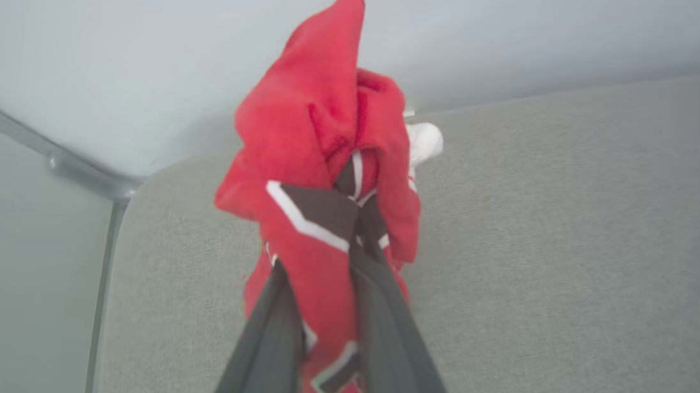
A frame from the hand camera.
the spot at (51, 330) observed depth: 484mm
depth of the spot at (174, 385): 274mm
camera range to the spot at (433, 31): 428mm
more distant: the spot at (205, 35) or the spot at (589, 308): the spot at (205, 35)
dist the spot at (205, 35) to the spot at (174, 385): 411mm
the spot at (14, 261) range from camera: 445mm
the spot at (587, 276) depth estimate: 280mm
